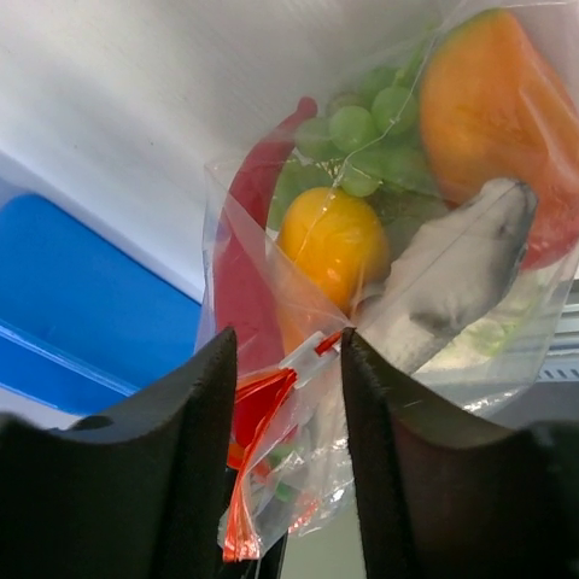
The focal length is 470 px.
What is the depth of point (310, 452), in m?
0.183
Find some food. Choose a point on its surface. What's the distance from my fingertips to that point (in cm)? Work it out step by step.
Where the fingertips would meet: at (286, 345), depth ≈ 14.9 cm
Food: at (499, 117), depth ≈ 15.4 cm
Ahead = object depth - fingertip depth = 15.4 - 14.9 = 0.5 cm
Right of the fingertips ≈ 7.0 cm
Down from the fingertips ≈ -7.4 cm
Distance = √(ahead² + right² + down²) = √(0.5² + 7.0² + (-7.4)²) = 10.2 cm
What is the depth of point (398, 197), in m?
0.179
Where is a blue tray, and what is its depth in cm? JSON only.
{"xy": [45, 313], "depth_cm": 36.8}
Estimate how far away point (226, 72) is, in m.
0.242
